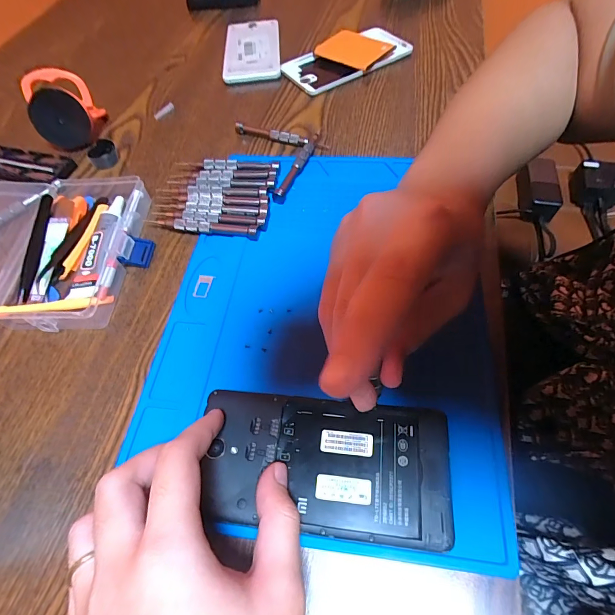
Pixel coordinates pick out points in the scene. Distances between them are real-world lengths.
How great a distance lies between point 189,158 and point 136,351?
0.223 m

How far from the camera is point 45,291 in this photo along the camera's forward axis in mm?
285

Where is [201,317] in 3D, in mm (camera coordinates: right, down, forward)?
(-80, 8, 267)

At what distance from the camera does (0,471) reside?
0.220 metres

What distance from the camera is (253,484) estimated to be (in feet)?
0.644

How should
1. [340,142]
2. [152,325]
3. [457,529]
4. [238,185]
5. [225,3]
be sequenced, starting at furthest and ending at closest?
1. [225,3]
2. [340,142]
3. [238,185]
4. [152,325]
5. [457,529]

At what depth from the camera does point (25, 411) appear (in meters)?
0.240

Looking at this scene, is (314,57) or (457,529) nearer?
(457,529)

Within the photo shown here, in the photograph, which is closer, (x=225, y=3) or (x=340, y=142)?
(x=340, y=142)

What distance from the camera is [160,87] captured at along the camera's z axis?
0.460 metres

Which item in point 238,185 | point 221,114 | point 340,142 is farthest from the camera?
point 221,114

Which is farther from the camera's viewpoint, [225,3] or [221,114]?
[225,3]

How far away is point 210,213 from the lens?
0.312 metres

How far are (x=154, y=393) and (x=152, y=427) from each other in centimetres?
2.4

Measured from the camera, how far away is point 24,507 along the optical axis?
0.680 ft

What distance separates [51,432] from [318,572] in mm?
191

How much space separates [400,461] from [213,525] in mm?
111

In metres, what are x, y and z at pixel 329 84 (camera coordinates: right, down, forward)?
(0.025, -0.257, 0.416)

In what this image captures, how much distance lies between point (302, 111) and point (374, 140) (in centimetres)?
10.2

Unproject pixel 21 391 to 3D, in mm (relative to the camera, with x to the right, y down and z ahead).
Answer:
(-202, 59, 248)

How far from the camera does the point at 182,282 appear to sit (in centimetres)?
28.6

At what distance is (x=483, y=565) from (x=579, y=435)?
0.793 ft

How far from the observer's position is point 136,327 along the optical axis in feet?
0.882
